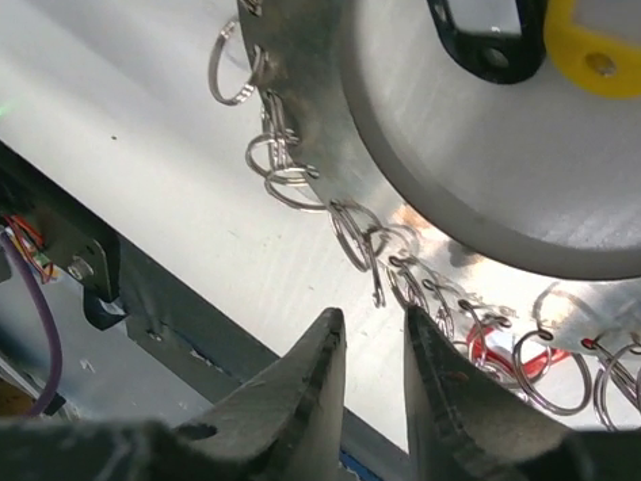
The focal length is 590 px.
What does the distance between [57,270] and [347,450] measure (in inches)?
8.43

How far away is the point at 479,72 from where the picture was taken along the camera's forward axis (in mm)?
113

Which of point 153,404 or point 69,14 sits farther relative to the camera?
point 153,404

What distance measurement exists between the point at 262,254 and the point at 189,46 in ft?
0.256

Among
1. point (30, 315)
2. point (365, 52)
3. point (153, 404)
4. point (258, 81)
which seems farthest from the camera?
point (30, 315)

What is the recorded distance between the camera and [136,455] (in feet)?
0.109

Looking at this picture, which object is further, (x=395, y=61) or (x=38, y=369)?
(x=38, y=369)

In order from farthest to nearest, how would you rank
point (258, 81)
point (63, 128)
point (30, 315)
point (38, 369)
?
point (38, 369), point (30, 315), point (63, 128), point (258, 81)

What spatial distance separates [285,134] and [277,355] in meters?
0.135

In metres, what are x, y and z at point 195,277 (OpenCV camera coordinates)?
(-0.053, 0.016, 0.262)

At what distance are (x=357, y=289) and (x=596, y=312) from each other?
3.12 inches

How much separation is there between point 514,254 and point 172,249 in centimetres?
16.2

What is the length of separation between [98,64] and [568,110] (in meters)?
0.152

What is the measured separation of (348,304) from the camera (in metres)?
0.201

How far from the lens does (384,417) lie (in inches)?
9.57

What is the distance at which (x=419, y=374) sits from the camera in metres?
0.098

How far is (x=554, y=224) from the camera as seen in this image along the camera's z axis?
0.126 meters

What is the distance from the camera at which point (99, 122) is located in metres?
0.222

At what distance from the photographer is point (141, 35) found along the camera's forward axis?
174 mm

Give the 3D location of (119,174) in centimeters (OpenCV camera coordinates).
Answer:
(-7.8, -2.6, 23.9)

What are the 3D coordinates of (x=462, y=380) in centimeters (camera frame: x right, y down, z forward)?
(2.3, 2.2, 9.2)

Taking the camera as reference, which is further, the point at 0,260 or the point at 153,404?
the point at 153,404

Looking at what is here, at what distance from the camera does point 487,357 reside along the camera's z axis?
17.2 centimetres
